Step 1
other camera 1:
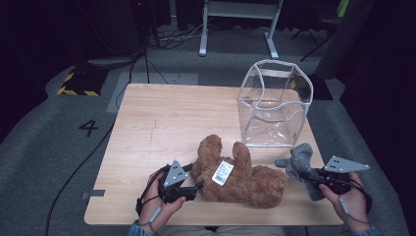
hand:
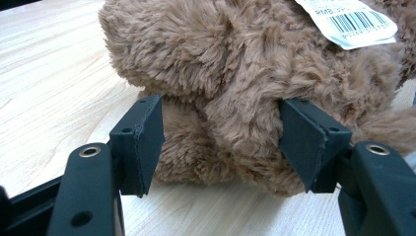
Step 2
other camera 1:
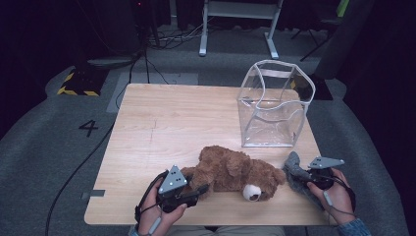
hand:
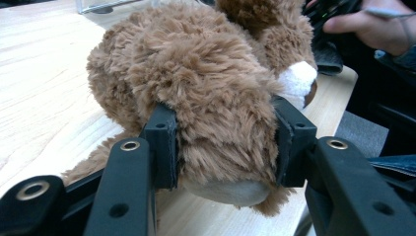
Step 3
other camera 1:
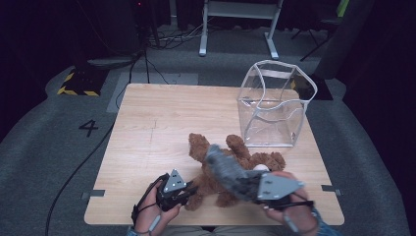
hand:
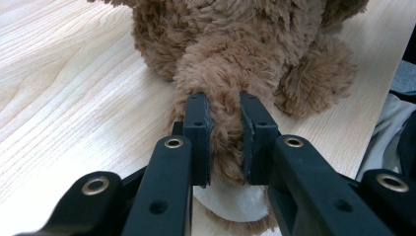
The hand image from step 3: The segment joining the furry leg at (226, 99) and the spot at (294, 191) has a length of 2.1 inches.
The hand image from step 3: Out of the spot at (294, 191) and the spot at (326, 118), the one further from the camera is the spot at (326, 118).
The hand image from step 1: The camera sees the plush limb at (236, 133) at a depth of 4.3 inches.
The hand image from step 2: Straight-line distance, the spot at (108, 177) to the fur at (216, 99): 2.0 inches.
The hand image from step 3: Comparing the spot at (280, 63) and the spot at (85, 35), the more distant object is the spot at (85, 35).
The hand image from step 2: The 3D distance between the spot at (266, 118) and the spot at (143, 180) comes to 2.2 inches.
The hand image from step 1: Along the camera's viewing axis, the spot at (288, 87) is 3.9 inches out.
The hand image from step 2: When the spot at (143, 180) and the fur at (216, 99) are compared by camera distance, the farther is the fur at (216, 99).
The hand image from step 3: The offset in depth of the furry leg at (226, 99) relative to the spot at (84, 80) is -3.4 inches.
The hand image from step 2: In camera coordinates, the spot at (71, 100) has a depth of 10.6 inches.
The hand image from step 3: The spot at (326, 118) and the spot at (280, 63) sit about 3.7 inches from each other.
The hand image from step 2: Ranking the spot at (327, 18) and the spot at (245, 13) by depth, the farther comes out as the spot at (327, 18).
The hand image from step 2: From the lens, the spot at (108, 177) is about 2.5 inches away.
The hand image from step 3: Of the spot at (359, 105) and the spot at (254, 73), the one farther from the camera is the spot at (359, 105).
